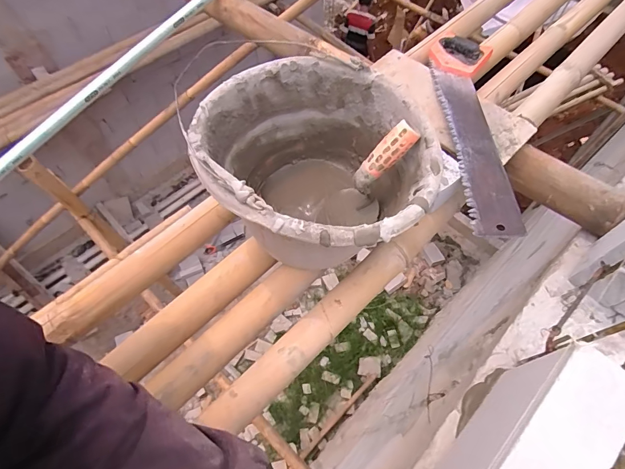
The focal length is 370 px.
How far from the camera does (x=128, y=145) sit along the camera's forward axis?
2.306 m

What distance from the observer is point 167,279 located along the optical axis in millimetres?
967

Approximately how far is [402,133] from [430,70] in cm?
37.5

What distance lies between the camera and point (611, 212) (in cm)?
64.1

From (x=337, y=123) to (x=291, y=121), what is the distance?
6.8 cm

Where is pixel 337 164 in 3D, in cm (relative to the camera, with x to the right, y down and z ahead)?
(4.0, -11.2, 59.3)

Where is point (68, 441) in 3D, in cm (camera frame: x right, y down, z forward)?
(-16.1, 13.7, 24.6)

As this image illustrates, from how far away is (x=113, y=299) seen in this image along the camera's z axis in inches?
21.65

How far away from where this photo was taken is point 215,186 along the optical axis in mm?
395

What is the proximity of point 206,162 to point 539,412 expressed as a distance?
423mm

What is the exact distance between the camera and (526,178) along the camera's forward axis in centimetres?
70.2

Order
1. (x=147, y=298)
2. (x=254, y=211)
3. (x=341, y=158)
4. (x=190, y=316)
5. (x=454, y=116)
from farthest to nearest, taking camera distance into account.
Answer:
1. (x=147, y=298)
2. (x=454, y=116)
3. (x=341, y=158)
4. (x=190, y=316)
5. (x=254, y=211)

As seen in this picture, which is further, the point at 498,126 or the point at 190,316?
the point at 498,126

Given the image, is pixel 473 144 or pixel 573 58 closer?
pixel 473 144

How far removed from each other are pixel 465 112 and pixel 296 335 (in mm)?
472

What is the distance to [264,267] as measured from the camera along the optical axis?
1.866ft

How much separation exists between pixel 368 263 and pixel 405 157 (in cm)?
16.4

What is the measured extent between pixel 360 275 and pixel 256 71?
1.012ft

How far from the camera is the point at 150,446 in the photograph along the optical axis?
268 mm

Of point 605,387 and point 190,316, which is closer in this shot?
point 605,387

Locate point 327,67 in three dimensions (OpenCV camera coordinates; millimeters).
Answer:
(19, -216, 481)

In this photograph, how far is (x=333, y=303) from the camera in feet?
1.723

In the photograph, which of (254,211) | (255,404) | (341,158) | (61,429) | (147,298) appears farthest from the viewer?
(147,298)
